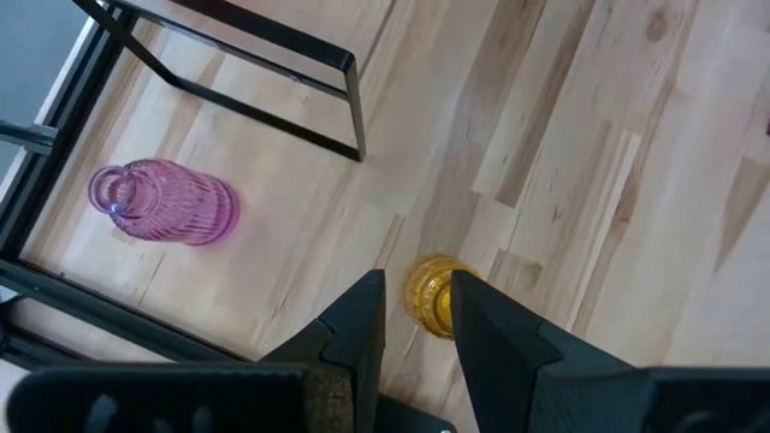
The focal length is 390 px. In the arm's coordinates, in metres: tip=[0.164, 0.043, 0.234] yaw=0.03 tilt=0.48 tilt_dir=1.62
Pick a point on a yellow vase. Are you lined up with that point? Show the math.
Yellow vase: pixel (428, 277)
Spot straight below the gripper: (403, 276)
Offset right in the picture ≈ 0.016 m
Offset up in the picture ≈ 0.001 m
Picture right, in the arm's axes = (cos(yaw), sin(yaw)) = (cos(0.03), sin(0.03)) = (1.000, 0.030)
Picture up, in the arm's axes = (-sin(yaw), cos(yaw)) = (-0.030, 1.000)
Move = offset right * picture right + offset up * picture up = 0.016 * (1.000, 0.030) + 0.001 * (-0.030, 1.000) = (0.016, 0.001) m
Target = tip + move = (0.164, 0.043) + (0.016, 0.001) = (0.180, 0.044) m
Length of the move = sqrt(0.016^2 + 0.001^2) = 0.016 m
Lined up (within 0.02 m)? 0.016 < 0.02, so yes
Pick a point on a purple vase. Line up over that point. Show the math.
Purple vase: pixel (170, 203)
Spot straight below the gripper: (403, 276)
Offset right in the picture ≈ -0.165 m
Offset up in the picture ≈ 0.052 m
Picture right, in the arm's axes = (cos(yaw), sin(yaw)) = (cos(0.03), sin(0.03)) = (1.000, 0.030)
Picture up, in the arm's axes = (-sin(yaw), cos(yaw)) = (-0.030, 1.000)
Move = offset right * picture right + offset up * picture up = -0.165 * (1.000, 0.030) + 0.052 * (-0.030, 1.000) = (-0.167, 0.047) m
Target = tip + move = (0.164, 0.043) + (-0.167, 0.047) = (-0.003, 0.090) m
Length of the move = sqrt((-0.167)^2 + 0.047^2) = 0.173 m
Lined up to begin with (within 0.02 m)? 0.173 >= 0.02, so no
